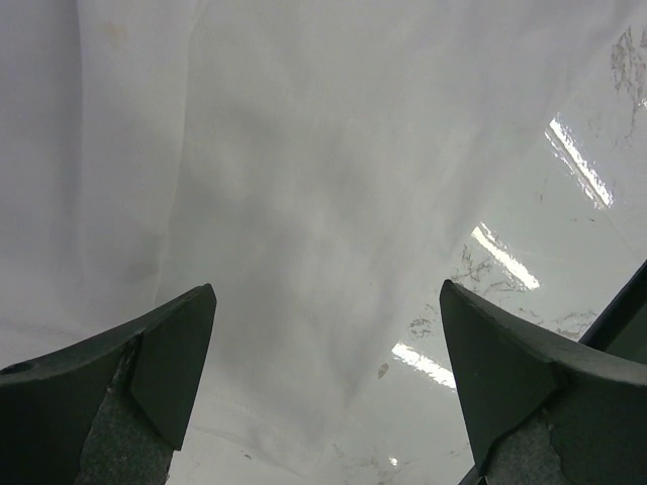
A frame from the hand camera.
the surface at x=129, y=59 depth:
14.7 centimeters
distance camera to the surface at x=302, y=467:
24.5 centimeters
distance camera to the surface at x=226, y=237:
18.1 centimeters
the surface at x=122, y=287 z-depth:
17.3 centimeters
